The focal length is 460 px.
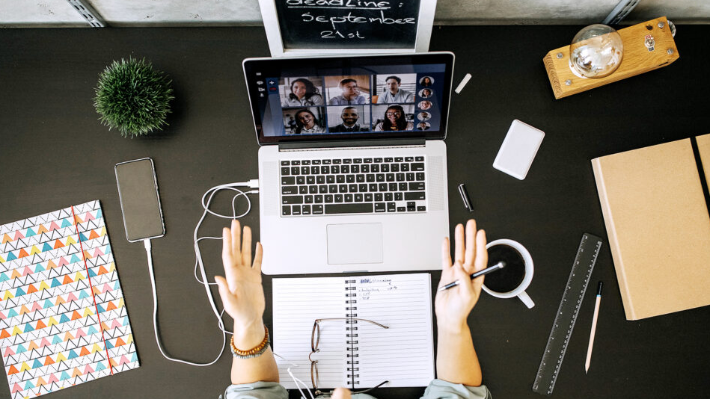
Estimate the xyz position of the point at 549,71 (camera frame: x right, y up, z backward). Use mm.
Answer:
(491, 324, -1150)

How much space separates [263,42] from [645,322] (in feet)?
3.87

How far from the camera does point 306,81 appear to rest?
1.00 meters

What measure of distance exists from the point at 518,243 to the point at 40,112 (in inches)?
49.2

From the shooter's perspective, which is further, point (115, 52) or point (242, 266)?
point (115, 52)

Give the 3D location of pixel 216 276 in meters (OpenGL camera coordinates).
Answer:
(-0.31, -0.17, -1.03)

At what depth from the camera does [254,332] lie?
1019 mm

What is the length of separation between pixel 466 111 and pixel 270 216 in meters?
0.56

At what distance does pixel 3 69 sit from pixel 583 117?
1491mm

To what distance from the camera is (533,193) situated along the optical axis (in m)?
1.14

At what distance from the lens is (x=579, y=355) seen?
1.11 meters

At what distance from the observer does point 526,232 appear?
1136 mm

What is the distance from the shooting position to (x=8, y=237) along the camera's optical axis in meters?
1.13

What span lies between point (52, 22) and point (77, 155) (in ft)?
1.14

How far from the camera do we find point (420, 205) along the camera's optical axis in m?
1.11

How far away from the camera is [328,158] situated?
111 cm

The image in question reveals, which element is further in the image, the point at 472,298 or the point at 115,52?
the point at 115,52

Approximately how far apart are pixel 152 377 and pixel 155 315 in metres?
0.15

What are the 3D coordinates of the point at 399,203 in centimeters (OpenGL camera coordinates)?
(11, -1, -111)

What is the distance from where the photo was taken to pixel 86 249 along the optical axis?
1127 mm
